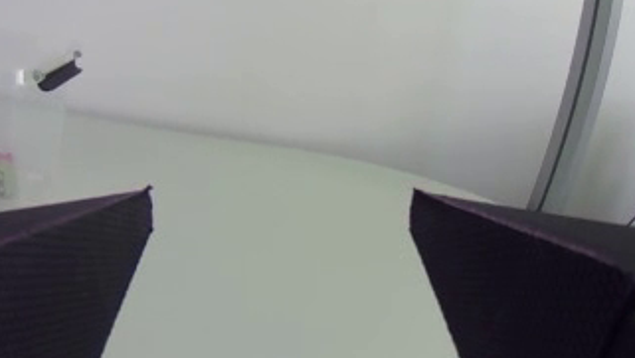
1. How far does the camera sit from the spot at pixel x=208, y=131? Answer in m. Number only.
0.806
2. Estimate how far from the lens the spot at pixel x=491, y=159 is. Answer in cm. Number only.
92.9
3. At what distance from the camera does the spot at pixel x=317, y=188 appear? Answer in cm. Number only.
67.5
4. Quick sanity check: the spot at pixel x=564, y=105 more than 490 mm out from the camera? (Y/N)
Y
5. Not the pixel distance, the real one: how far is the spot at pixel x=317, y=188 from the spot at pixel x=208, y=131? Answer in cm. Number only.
25.8
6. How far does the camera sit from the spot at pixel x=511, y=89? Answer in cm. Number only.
86.9
